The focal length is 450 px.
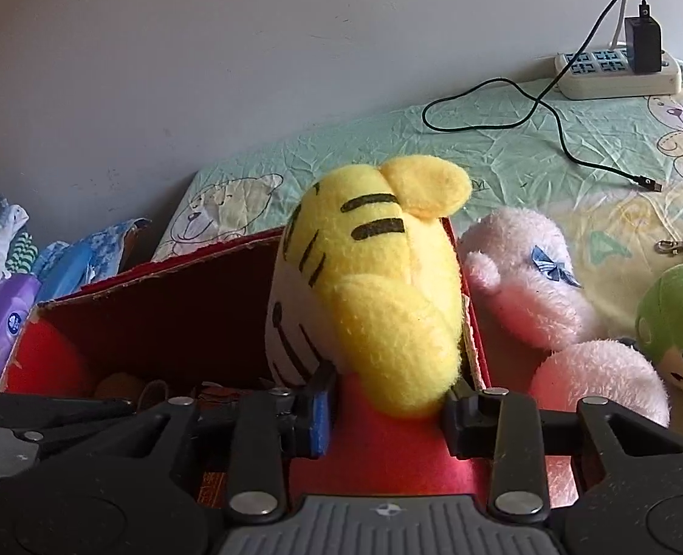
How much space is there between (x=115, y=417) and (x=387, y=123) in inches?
20.15

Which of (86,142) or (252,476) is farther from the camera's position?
(86,142)

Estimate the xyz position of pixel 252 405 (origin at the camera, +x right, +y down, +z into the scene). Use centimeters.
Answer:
(-1.9, 2.7, 9.1)

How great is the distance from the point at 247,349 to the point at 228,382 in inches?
1.47

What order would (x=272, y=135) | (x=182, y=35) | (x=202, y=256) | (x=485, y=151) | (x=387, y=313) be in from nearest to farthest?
1. (x=387, y=313)
2. (x=202, y=256)
3. (x=485, y=151)
4. (x=182, y=35)
5. (x=272, y=135)

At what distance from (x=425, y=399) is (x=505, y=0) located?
1.864 ft

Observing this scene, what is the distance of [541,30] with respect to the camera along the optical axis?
0.500m

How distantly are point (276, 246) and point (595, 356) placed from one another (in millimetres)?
169

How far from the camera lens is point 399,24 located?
0.517m

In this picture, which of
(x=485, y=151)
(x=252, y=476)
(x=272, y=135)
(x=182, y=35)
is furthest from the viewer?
(x=272, y=135)

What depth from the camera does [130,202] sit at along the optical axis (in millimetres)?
735

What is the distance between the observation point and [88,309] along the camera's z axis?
0.278 m

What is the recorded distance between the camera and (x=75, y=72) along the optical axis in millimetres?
561

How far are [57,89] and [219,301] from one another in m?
0.589

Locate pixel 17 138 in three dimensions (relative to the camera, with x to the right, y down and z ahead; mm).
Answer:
(-593, -239, 637)

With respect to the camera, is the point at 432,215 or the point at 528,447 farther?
the point at 432,215

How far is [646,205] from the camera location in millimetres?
324

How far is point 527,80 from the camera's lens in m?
0.552

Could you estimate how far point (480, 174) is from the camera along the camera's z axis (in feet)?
1.434

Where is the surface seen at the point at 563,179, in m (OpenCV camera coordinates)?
(0.210, -0.094, 0.390)

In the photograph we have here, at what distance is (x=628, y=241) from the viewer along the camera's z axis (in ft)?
1.027

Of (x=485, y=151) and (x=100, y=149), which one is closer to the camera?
(x=485, y=151)

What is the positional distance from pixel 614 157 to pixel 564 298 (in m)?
0.260
